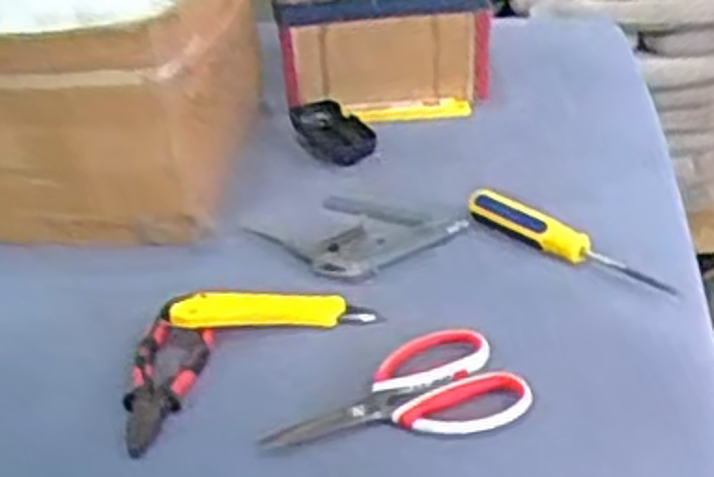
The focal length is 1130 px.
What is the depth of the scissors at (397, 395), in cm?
78.4
